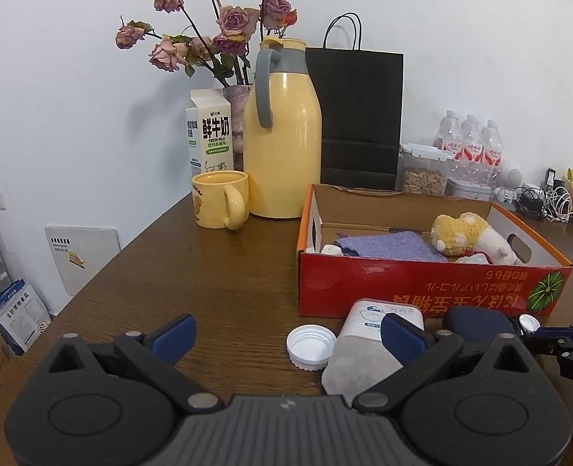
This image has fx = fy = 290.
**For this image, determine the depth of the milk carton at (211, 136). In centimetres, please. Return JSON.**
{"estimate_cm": 53.4}

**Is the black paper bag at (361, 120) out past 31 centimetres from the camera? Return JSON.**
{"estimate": true}

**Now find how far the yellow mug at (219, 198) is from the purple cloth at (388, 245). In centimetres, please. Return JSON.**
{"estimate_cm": 26.4}

